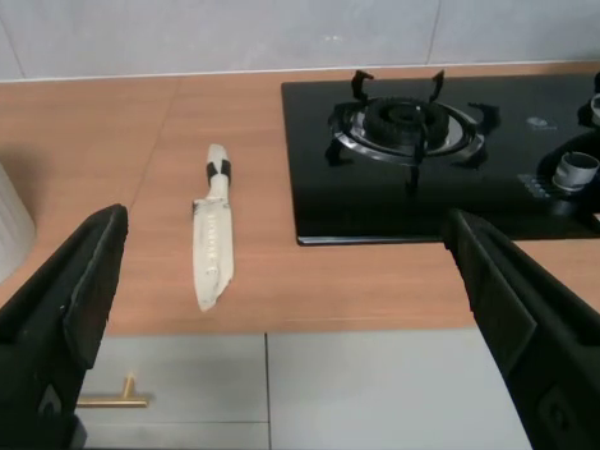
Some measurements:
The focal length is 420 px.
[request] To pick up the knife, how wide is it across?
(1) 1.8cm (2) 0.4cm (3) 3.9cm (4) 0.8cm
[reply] (3) 3.9cm
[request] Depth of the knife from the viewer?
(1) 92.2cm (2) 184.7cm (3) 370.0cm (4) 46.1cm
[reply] (4) 46.1cm
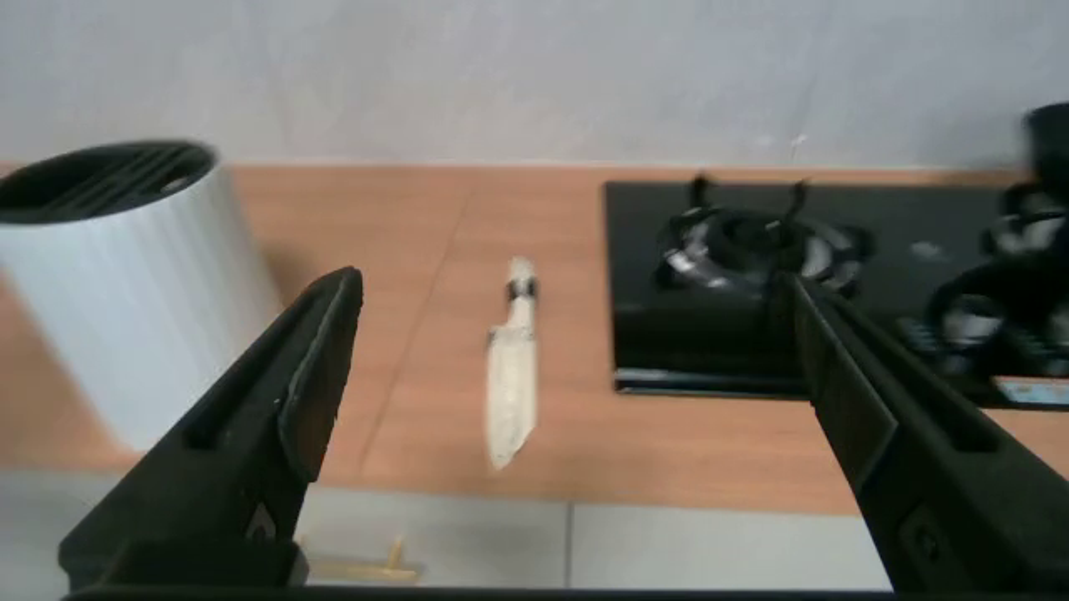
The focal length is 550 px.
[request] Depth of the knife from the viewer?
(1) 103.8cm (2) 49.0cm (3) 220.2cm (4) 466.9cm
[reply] (2) 49.0cm
